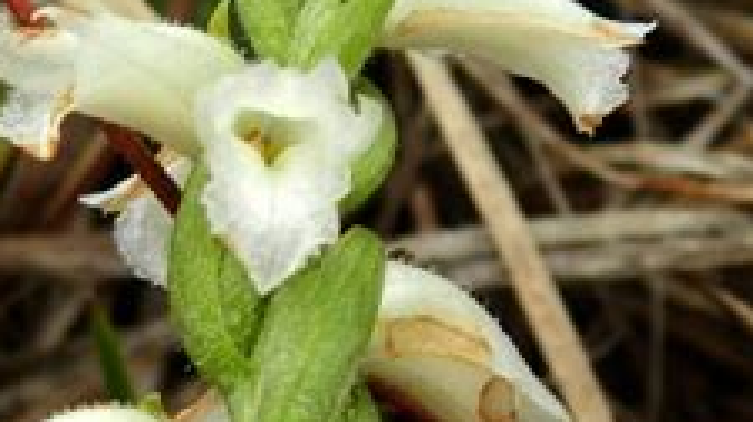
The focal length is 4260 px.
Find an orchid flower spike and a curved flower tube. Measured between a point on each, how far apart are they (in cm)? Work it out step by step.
Orchid flower spike: at (436, 383), depth: about 14.6 cm
Curved flower tube: at (98, 75), depth: about 14.0 cm
Difference in the image plane: about 1.5 cm
Depth difference = 14.6 - 14.0 = 0.6 cm
Distance = sqrt(difference in the image plane^2 + depth difference^2) = sqrt(1.5^2 + 0.6^2) = 1.6 cm
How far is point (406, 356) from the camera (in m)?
0.145
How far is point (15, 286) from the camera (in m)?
0.214
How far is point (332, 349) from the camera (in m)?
0.140
